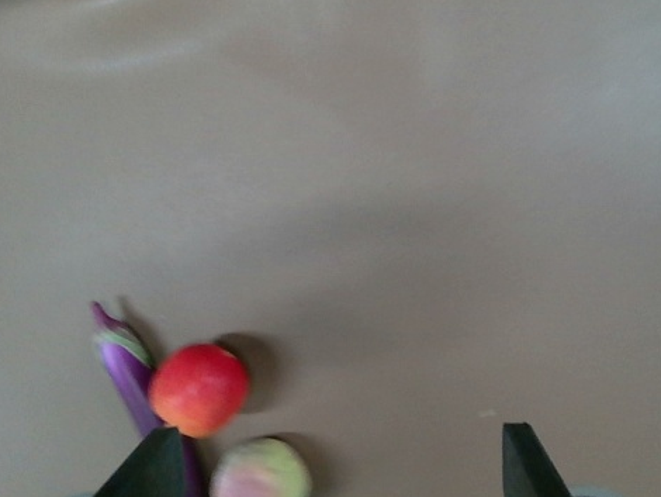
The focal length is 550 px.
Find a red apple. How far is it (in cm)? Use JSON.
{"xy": [199, 389], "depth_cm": 46.1}
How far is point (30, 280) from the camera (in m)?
0.552
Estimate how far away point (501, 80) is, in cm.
43.1
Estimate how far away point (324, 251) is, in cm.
48.3
